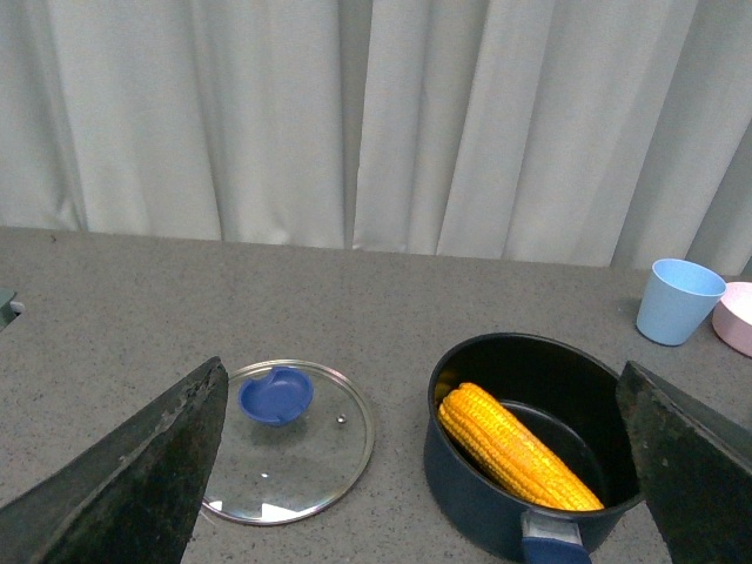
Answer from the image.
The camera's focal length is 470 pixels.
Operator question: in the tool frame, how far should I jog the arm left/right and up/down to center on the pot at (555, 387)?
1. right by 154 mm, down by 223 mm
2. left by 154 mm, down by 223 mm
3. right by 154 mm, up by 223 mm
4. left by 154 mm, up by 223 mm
1.
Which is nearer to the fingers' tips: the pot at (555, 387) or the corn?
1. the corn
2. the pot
1.
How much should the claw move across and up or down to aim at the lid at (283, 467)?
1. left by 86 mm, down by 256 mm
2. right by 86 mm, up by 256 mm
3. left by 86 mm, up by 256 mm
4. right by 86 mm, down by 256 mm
1.
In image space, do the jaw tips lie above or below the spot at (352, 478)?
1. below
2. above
2.
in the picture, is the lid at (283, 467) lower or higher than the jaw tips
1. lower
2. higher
1.
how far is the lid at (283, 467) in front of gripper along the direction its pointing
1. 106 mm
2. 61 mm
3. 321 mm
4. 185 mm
4.
